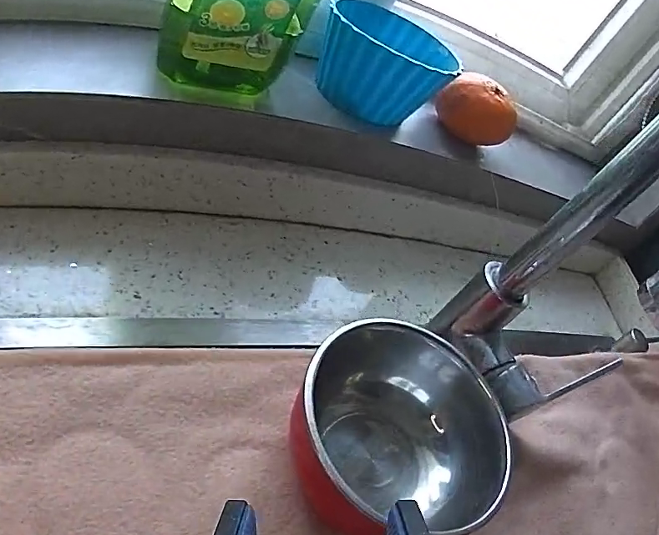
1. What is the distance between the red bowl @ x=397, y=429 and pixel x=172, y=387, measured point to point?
4.7 in.
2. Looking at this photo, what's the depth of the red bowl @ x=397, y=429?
10.2 in.
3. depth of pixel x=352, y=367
9.7 in.
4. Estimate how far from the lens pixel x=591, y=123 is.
23.6 in.
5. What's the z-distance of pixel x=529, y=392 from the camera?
11.3 in.
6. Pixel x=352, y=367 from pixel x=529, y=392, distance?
4.7 in.
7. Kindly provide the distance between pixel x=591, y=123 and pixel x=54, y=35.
23.9 in.
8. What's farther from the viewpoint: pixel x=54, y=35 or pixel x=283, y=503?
Pixel x=54, y=35.
